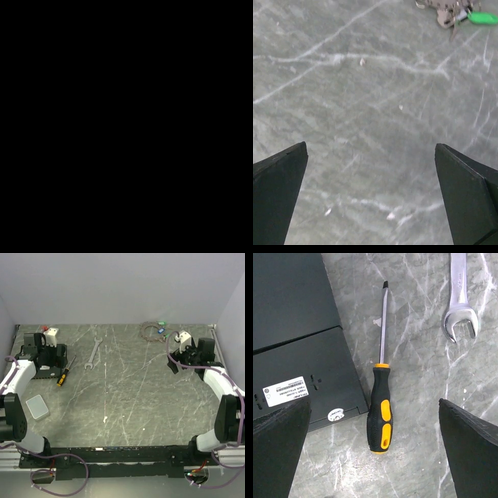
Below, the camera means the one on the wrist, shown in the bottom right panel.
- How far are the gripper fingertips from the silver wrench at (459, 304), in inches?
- roughly 7.2 in
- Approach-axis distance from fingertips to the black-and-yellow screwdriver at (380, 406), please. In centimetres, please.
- roughly 4.9 cm
